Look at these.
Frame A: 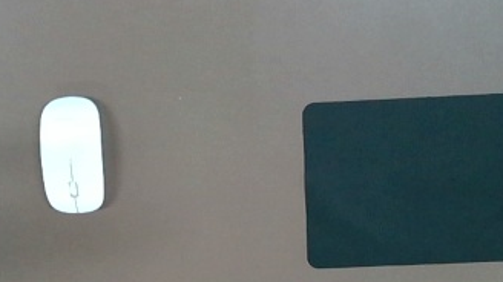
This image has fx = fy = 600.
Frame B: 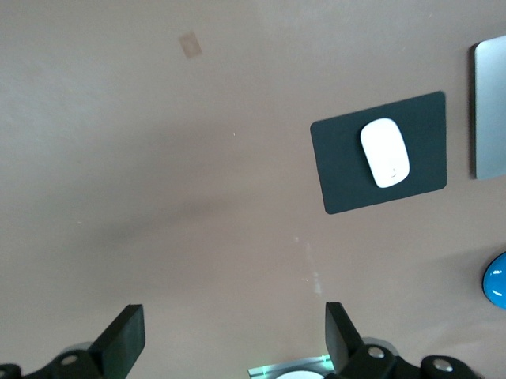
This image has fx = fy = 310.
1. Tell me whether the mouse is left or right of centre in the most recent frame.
Right
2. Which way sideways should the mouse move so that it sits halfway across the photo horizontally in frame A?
Right
